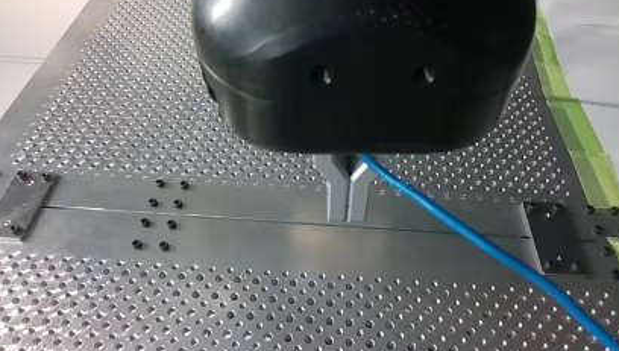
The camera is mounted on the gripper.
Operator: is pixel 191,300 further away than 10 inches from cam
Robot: yes
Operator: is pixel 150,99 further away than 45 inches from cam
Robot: no
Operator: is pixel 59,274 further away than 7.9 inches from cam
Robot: yes
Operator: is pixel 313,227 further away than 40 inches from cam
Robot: no
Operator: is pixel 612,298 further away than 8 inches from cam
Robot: yes
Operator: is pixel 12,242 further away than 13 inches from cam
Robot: yes
